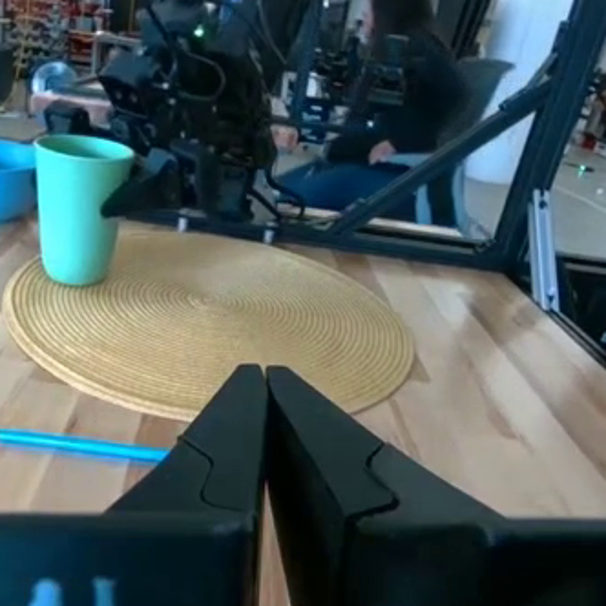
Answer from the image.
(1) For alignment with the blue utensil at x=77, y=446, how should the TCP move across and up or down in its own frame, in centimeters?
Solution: You'd move 9.5cm left and 15.0cm down.
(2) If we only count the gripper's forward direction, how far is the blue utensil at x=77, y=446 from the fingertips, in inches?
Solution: Estimated 8.1in.
